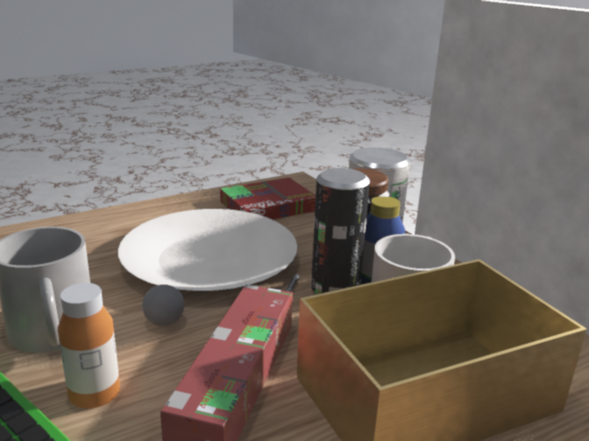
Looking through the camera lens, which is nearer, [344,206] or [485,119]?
[344,206]

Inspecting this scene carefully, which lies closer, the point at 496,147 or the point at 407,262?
the point at 407,262

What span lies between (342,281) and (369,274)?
43 mm

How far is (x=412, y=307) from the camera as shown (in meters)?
0.54

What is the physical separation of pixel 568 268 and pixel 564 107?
0.24 m

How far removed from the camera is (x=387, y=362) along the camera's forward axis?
1.770 ft

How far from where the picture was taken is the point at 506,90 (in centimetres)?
96.7

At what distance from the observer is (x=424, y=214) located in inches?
46.75

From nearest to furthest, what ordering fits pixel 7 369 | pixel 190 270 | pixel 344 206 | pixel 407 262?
pixel 7 369 → pixel 344 206 → pixel 407 262 → pixel 190 270

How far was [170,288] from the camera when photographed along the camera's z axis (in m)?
0.57

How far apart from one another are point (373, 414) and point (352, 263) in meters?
0.23

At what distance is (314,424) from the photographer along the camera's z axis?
0.47 meters

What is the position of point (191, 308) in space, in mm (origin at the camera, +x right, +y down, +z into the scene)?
(-106, 91, 612)

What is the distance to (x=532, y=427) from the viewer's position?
0.48m

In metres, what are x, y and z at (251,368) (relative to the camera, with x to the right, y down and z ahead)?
(-0.033, 0.116, 0.466)

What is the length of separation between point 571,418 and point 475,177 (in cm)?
62.2

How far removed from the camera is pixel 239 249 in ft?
2.38
